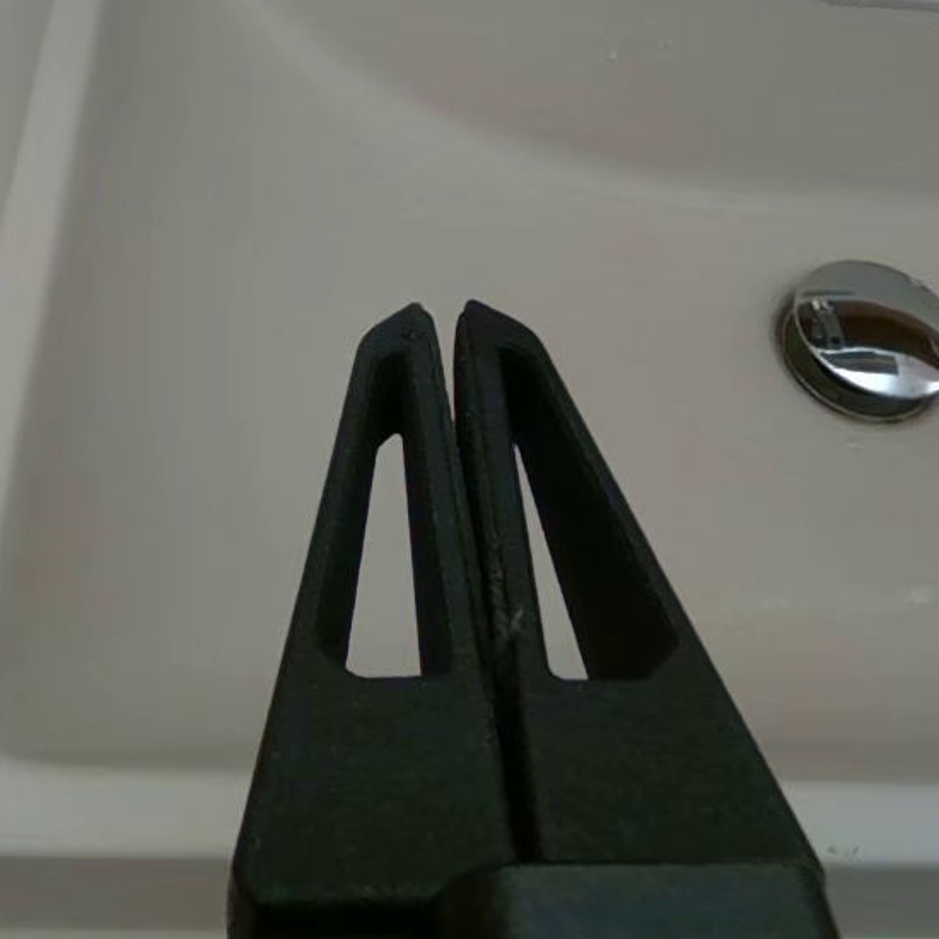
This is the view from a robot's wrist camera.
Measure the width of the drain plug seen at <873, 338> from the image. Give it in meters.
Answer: 0.064 meters.
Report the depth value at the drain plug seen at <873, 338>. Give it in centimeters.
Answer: 39.9 centimeters.
